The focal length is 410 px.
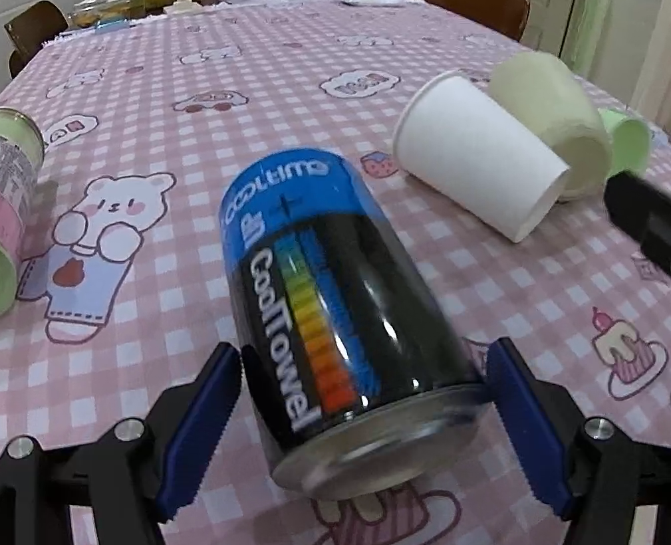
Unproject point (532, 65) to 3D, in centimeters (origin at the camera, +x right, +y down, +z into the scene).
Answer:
(14.2, -14.9, 24.5)

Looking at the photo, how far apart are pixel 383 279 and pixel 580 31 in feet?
7.71

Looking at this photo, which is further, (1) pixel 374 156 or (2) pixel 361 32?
(2) pixel 361 32

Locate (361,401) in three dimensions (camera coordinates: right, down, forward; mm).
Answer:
(5, 28, 86)

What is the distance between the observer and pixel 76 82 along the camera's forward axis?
0.38 m

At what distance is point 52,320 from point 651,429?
11.22 inches

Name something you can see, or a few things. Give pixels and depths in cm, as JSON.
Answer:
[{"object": "black-and-blue CoolTowel can", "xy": [332, 308], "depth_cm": 10.2}]

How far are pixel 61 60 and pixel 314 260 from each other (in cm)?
62.5

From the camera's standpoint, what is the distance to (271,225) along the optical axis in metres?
0.12

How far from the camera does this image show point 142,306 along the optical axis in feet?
0.58

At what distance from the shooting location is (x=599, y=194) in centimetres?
26.2

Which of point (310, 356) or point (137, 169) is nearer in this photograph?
point (310, 356)

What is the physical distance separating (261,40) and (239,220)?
447 mm

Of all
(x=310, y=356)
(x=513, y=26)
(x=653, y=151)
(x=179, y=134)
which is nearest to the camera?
(x=310, y=356)

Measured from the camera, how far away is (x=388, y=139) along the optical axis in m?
0.29

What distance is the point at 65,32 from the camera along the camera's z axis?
0.56 meters

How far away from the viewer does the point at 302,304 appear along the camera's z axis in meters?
0.10

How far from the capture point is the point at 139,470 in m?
0.07
